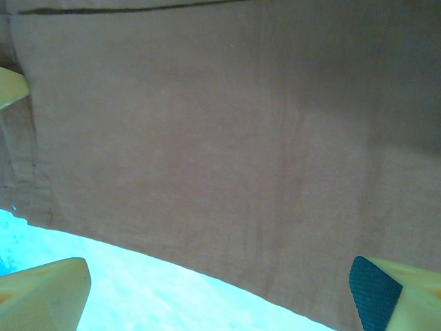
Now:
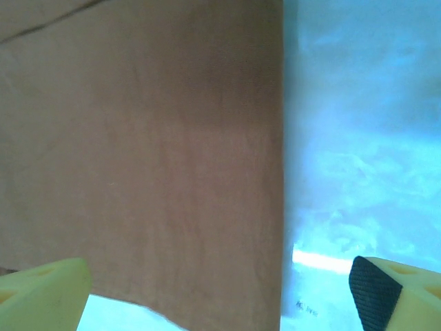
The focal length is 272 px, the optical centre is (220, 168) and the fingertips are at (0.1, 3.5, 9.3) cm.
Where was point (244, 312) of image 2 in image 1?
[323, 291]
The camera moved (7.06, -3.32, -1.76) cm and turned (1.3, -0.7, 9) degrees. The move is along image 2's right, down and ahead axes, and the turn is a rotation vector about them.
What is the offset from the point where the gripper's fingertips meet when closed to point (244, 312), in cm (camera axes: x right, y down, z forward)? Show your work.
In image 1: (323, 291)
Lens distortion: small
With the camera's turn undone = (323, 291) rotated by (-1.3, 0.7, -9) degrees = (347, 281)
Disparity in x = 347 - 244 = 103 px
Pixels from centre = 347 - 220 = 127 px
Depth = (focal length * move right - pixels from centre * move ahead) / disparity = (272 * 7.06 - 127 * (-1.76)) / 103 = (1920.32 - (-223.52)) / 103 = 2143.84 / 103 = 20.8 cm
Right of the camera = (x - centre x) * depth / focal length = (244 - 220) * 20.8 / 272 = 1.8 cm
Down from the camera = (y - centre y) * depth / focal length = (312 - 168) * 20.8 / 272 = 11.0 cm
Offset = (right, down, depth) - fingertips = (1.8, 11.0, 20.8) - (0.1, 3.5, 9.3) = (1.7, 7.5, 11.5) cm
Between the fingers? no
